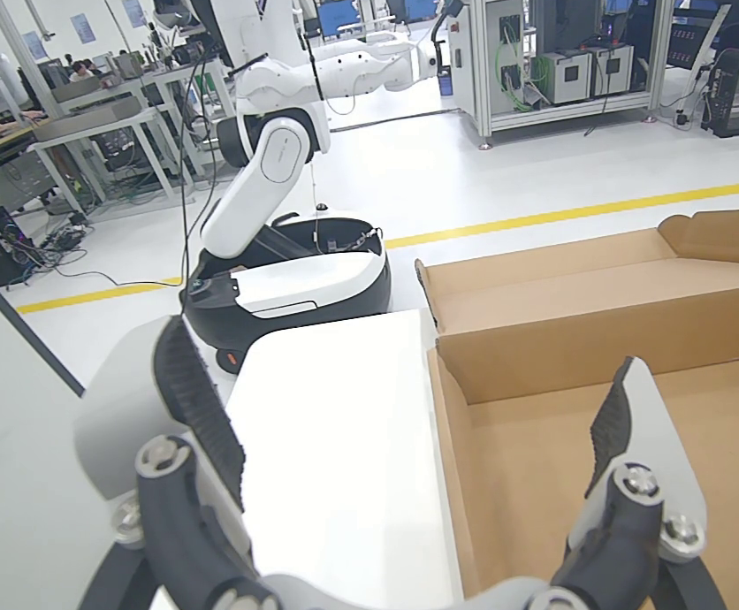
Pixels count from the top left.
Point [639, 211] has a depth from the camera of 1869 millimetres.
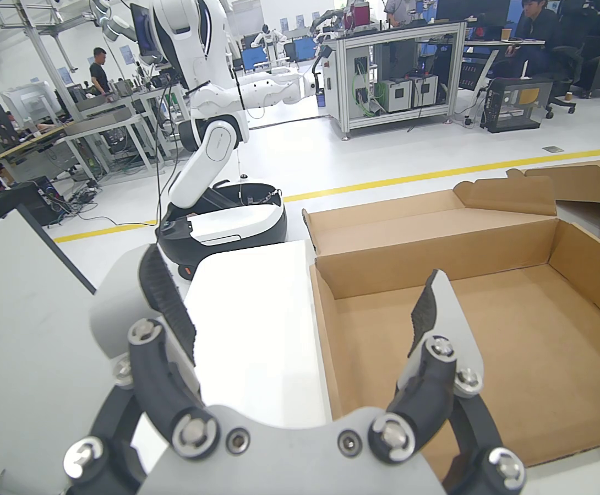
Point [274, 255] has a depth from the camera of 455 millimetres.
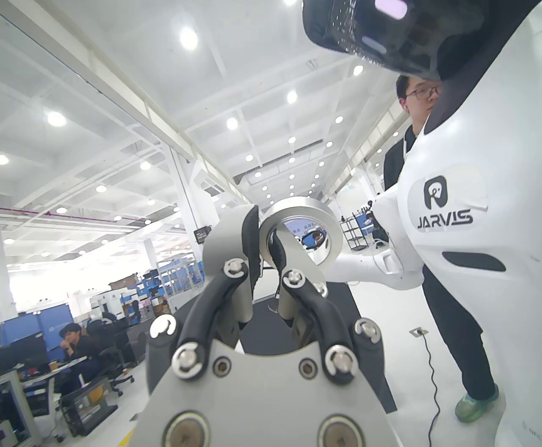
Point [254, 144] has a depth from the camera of 6398 millimetres.
